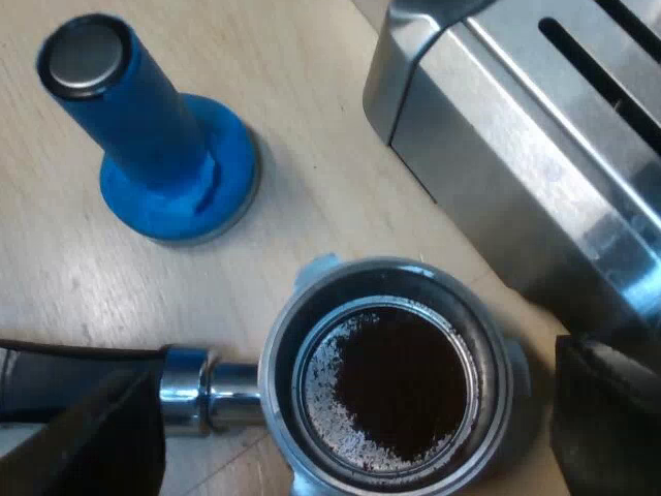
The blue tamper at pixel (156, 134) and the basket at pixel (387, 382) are 89 millimeters apart.
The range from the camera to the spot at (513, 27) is 154 millimeters.
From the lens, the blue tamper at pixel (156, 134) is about 167 millimeters away.
